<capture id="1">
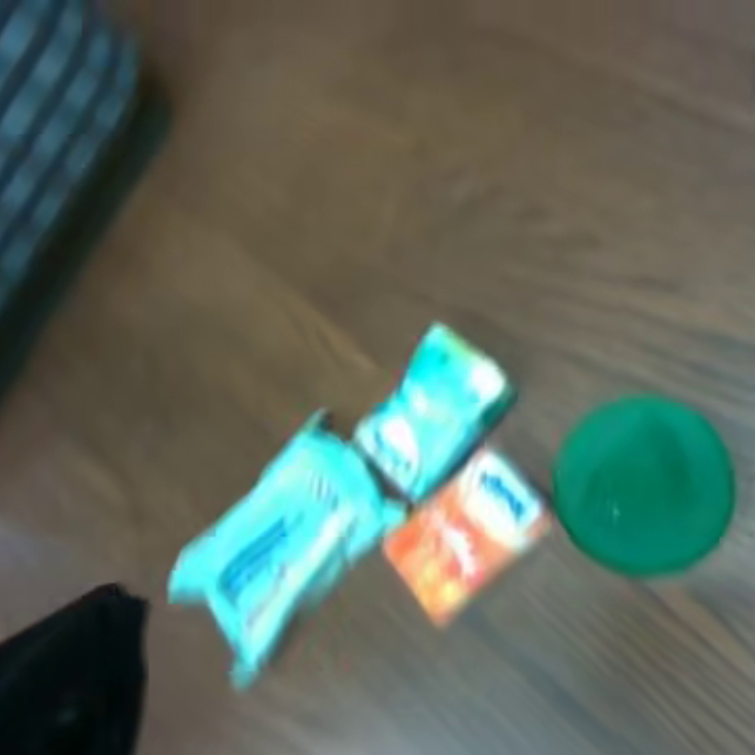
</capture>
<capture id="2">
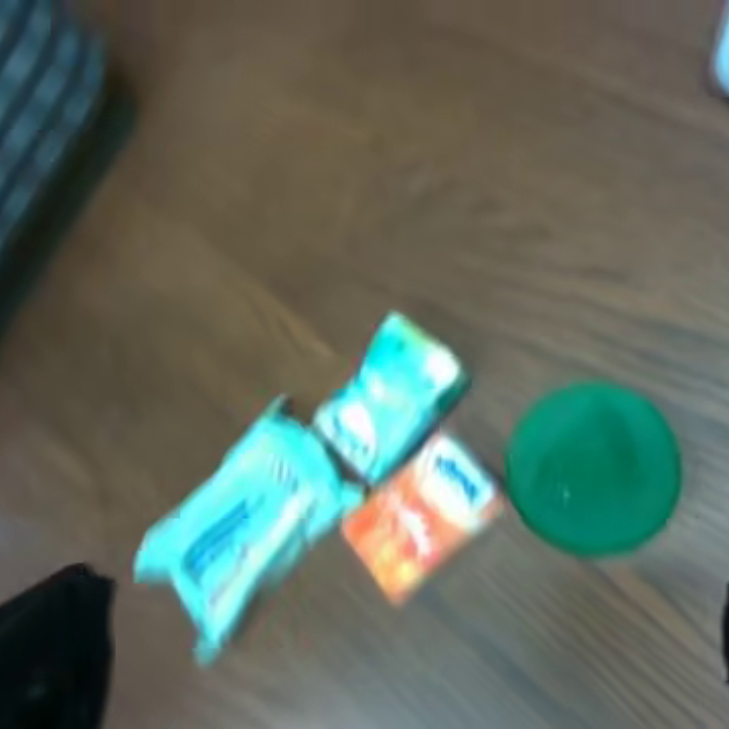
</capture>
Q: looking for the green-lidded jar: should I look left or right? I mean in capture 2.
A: right
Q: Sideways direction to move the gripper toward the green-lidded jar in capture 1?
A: right
